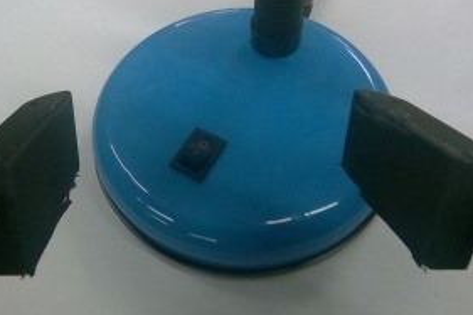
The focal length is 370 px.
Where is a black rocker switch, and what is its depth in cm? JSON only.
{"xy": [199, 152], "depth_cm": 15.0}
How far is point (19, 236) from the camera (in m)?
0.070
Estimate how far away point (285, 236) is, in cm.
13.3
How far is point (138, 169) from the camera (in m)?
0.151
